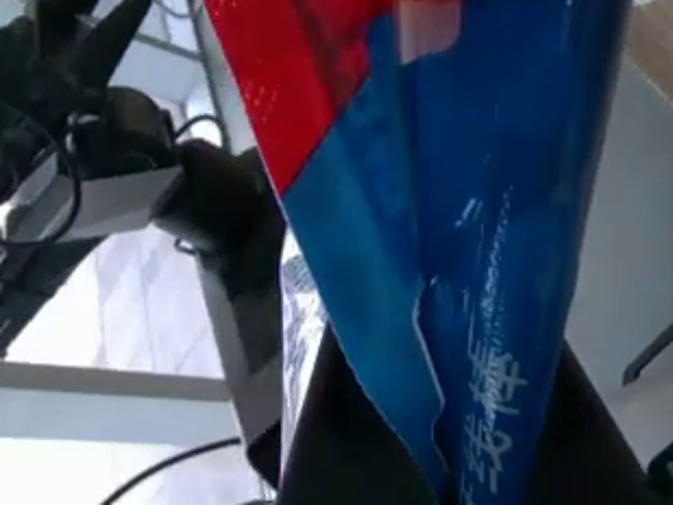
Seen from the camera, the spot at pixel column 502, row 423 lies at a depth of 2.6 in.
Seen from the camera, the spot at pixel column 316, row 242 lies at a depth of 2.6 in.
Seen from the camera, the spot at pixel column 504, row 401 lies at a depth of 2.6 in.
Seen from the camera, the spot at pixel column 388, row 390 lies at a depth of 2.8 in.
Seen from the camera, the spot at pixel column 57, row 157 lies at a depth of 19.9 in.
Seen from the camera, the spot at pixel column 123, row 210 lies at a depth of 21.3 in.
